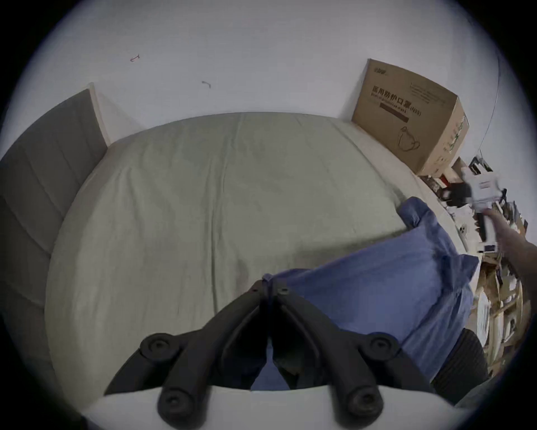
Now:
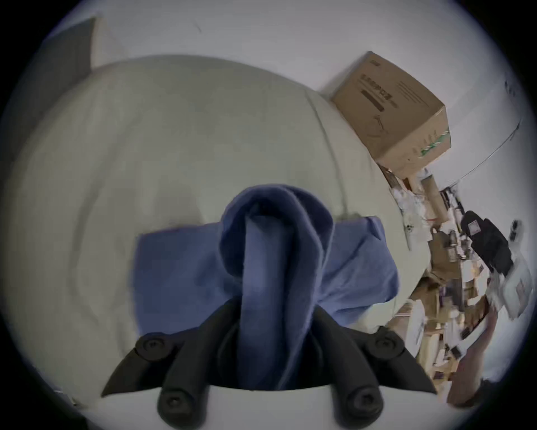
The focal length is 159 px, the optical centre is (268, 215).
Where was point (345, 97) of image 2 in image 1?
[365, 116]
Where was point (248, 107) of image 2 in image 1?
[312, 173]
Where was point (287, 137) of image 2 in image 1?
[359, 197]
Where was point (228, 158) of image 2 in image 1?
[334, 247]
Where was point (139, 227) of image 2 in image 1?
hidden
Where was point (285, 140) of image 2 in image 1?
[359, 202]
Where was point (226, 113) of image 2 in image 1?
[301, 190]
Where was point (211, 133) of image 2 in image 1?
[304, 223]
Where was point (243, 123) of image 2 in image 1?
[322, 198]
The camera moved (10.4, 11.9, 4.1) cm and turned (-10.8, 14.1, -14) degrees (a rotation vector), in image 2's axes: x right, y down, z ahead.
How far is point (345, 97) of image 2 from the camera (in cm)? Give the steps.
Match in image 1: (365, 116)
Lens distortion: too large to triangulate
Depth by eye ~ 75.9 cm
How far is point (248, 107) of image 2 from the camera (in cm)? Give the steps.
Match in image 1: (312, 173)
Lens distortion: too large to triangulate
Depth by eye ~ 35.2 cm
